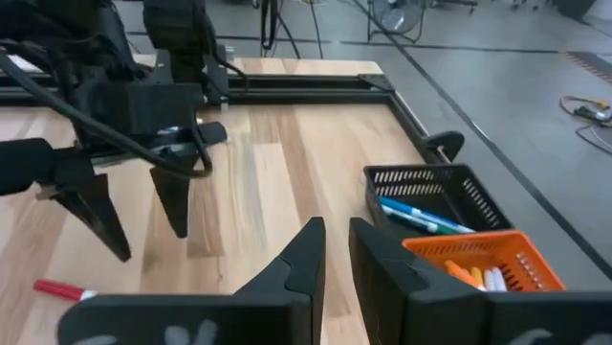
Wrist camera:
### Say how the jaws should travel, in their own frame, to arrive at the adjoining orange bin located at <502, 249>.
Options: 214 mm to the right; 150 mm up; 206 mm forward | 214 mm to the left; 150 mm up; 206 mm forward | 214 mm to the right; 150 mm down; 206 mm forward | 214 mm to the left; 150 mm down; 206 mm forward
214 mm to the right; 150 mm down; 206 mm forward

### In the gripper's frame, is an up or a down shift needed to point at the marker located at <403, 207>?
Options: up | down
down

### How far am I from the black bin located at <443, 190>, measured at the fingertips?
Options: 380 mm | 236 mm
380 mm

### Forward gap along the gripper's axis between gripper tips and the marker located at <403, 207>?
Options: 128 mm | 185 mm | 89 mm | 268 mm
268 mm

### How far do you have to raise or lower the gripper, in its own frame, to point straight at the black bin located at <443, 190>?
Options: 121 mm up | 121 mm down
121 mm down

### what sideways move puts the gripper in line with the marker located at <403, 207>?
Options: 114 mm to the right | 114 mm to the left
114 mm to the right

